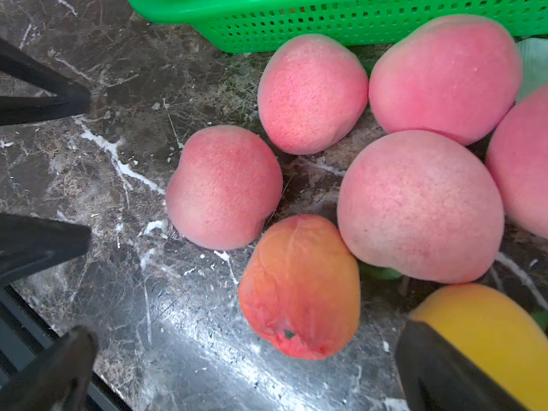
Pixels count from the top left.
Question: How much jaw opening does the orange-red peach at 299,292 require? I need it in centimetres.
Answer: about 6.6 cm

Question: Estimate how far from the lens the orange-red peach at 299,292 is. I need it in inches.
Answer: about 6.4 in

